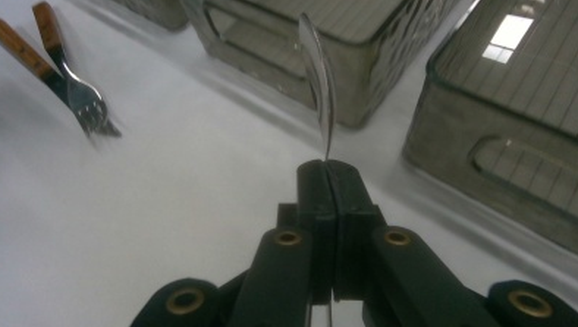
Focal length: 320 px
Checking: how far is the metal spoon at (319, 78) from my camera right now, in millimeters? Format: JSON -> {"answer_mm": 121}
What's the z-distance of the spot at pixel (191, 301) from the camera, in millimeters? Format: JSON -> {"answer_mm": 57}
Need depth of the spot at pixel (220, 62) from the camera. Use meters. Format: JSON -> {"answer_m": 0.262}
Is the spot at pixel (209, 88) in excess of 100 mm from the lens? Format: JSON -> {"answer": true}
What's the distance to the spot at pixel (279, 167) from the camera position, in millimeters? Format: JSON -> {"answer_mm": 211}
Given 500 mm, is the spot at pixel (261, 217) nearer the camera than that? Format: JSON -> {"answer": true}
